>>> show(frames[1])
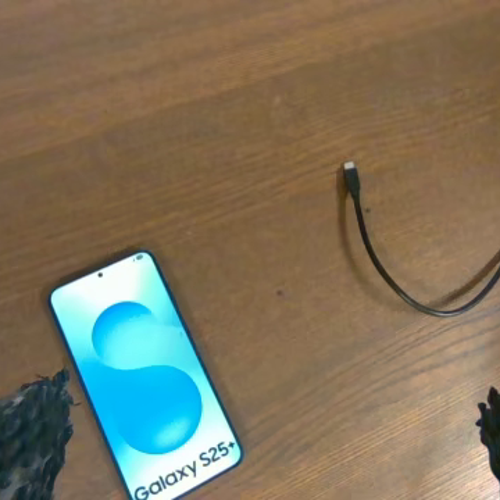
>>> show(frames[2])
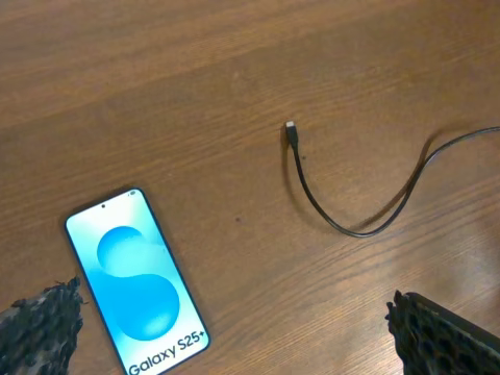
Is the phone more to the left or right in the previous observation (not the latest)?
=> Left.
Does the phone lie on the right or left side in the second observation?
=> Left.
